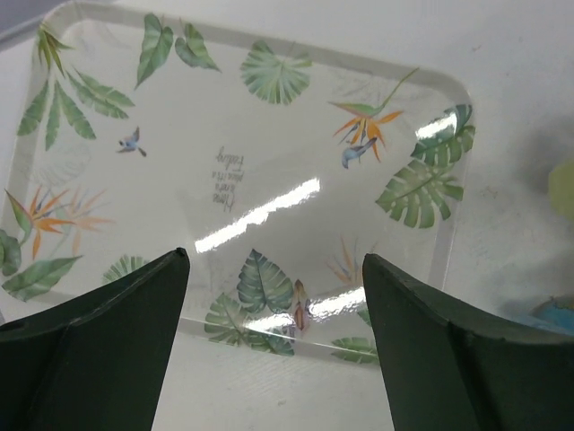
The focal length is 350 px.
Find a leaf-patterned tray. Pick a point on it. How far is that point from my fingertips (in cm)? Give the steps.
Where the fingertips would meet: pixel (273, 260), depth ~ 14.9 cm
Leaf-patterned tray: pixel (285, 159), depth ~ 35.9 cm
Ahead = object depth - fingertip depth = 35.9 - 14.9 = 21.0 cm
Right of the fingertips ~ 0.6 cm
Down from the fingertips ~ -7.8 cm
Total distance = sqrt(ahead**2 + right**2 + down**2) = sqrt(21.0**2 + 0.6**2 + (-7.8)**2) = 22.4 cm
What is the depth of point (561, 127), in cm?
36.6
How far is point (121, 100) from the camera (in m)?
0.359
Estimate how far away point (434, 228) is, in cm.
36.3
